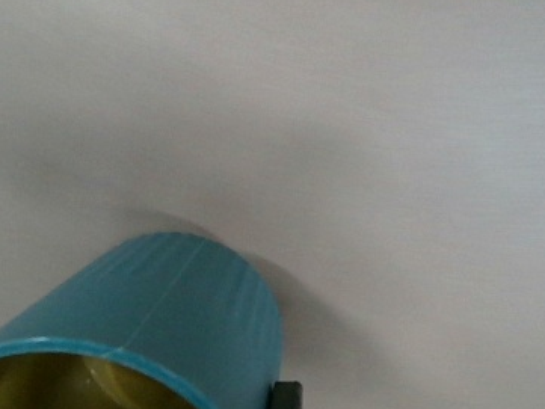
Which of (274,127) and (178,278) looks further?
(274,127)

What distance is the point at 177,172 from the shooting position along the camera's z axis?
22.2cm

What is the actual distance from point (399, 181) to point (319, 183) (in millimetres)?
29

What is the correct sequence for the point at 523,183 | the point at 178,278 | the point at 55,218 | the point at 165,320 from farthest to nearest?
the point at 55,218
the point at 523,183
the point at 178,278
the point at 165,320

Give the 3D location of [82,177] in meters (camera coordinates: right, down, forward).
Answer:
(-0.072, -0.010, 0.226)

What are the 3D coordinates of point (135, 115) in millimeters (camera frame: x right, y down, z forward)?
(-51, -33, 221)

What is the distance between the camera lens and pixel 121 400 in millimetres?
198

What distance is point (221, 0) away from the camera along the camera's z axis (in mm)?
212

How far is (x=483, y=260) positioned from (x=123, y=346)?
146 mm

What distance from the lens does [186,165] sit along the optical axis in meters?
0.221

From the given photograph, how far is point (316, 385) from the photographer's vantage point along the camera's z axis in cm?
22.5

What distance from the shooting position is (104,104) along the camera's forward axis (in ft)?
0.729

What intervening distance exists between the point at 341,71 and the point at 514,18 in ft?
0.207

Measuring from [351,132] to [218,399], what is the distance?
0.398 ft

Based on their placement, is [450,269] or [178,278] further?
[450,269]

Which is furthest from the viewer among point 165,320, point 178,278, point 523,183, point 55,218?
point 55,218

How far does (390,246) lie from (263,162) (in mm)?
56

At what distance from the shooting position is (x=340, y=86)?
211mm

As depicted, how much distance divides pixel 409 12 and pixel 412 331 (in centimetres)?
11.7

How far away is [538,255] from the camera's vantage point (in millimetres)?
209

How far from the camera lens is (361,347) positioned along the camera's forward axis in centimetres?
22.1

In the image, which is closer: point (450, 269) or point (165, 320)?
point (165, 320)

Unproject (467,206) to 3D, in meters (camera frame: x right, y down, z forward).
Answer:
(0.071, 0.001, 0.210)
